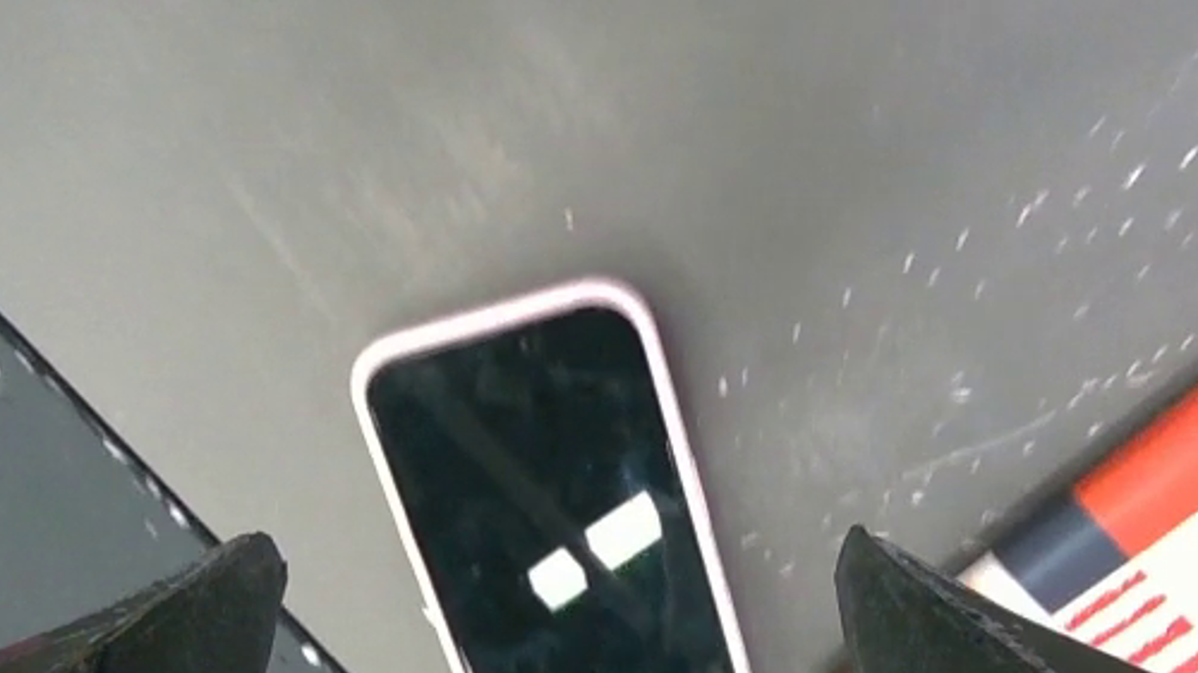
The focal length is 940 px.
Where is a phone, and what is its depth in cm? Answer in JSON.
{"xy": [521, 417], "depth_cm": 22.7}
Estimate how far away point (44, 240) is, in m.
0.23
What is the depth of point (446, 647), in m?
0.25
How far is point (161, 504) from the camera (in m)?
0.25
